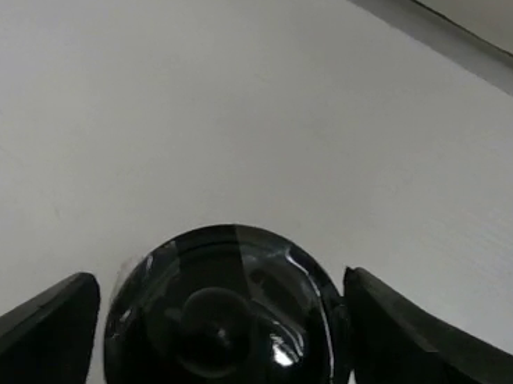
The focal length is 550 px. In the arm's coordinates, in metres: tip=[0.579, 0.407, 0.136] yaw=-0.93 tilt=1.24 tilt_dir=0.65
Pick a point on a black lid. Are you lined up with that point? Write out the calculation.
Black lid: at (225, 368)
Where the gripper would land if lowered straight down: (219, 282)
Error right in the picture ~ 0.003 m
Error up in the picture ~ -0.025 m
Picture right, in the arm's axes = (cos(yaw), sin(yaw)) = (cos(-0.93), sin(-0.93)) = (0.598, -0.802)
Picture up, in the arm's axes = (-sin(yaw), cos(yaw)) = (0.802, 0.598)
Move = error right * picture right + error up * picture up = 0.003 * (0.598, -0.802) + (-0.025) * (0.802, 0.598) = (-0.018, -0.017) m
New position = tip + move = (0.579, 0.407) + (-0.018, -0.017) = (0.561, 0.390) m
Length of the move = sqrt((-0.018)**2 + (-0.017)**2) = 0.025 m
Lined up (within 0.02 m)? 0.025 >= 0.02, so no
